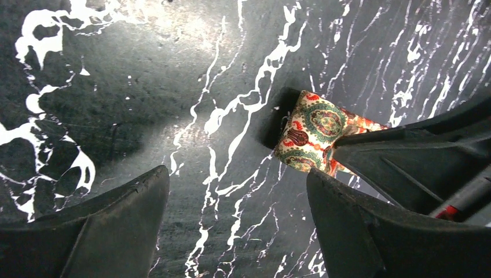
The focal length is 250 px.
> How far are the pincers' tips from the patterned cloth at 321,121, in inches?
The patterned cloth at 321,121 is 3 inches away.
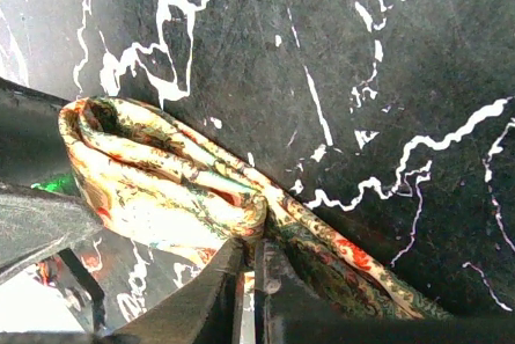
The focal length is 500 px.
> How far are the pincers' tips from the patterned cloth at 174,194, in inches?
The patterned cloth at 174,194 is 1 inch away.
